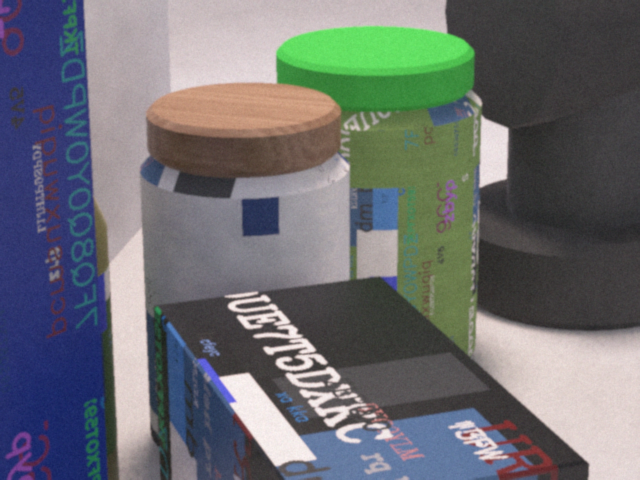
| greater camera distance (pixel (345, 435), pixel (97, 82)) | Pixel (97, 82) |
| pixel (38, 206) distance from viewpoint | 38.5 centimetres |
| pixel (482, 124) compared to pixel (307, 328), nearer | Pixel (307, 328) |
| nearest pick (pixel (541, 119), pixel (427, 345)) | Pixel (427, 345) |
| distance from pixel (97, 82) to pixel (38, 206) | 33.7 centimetres |
